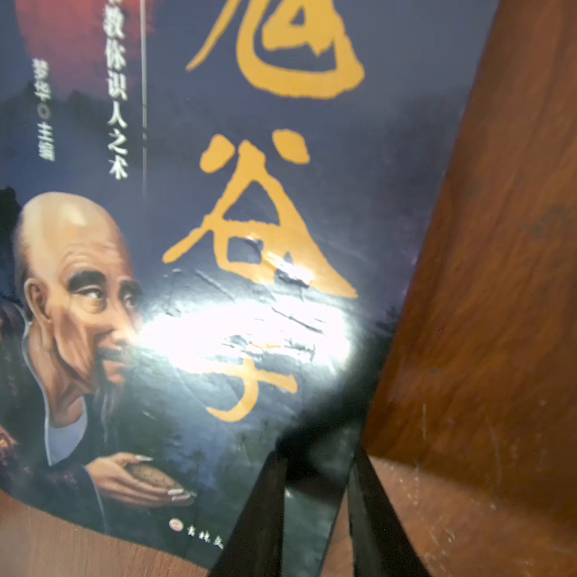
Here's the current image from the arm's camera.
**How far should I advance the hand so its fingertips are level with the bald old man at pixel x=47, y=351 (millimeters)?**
27 mm

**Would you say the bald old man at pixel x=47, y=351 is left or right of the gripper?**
Left

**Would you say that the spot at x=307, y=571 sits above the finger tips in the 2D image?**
No

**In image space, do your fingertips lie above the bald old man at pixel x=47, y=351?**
No

